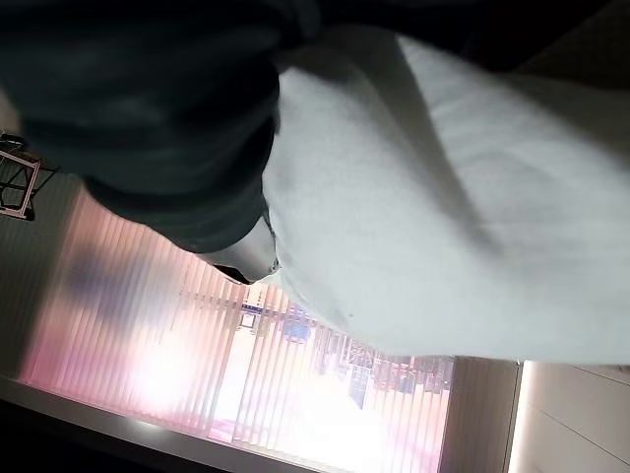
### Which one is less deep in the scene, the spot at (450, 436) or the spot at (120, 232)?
the spot at (450, 436)

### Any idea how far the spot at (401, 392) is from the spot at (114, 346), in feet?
around 5.4 feet

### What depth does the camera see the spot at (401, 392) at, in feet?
around 5.2 feet

